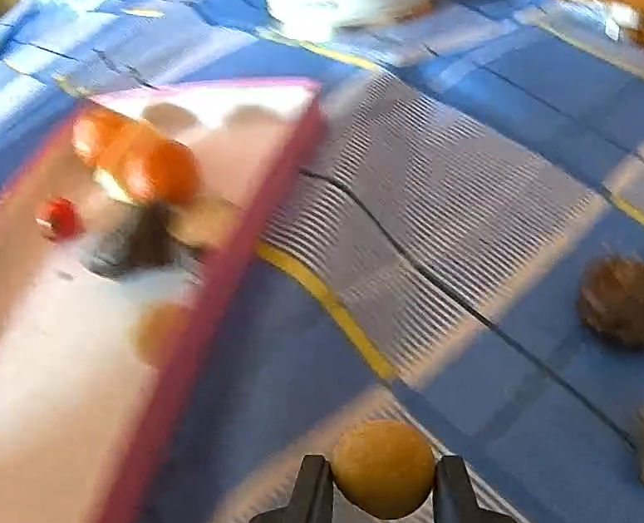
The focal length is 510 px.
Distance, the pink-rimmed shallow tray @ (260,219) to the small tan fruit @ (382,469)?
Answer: Straight line: 15.5 centimetres.
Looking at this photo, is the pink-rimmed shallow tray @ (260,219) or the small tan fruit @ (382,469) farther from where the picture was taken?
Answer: My answer is the pink-rimmed shallow tray.
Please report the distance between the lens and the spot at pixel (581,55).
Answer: Looks like 34.0 centimetres.
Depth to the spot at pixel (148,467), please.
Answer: It's about 17.0 centimetres away.
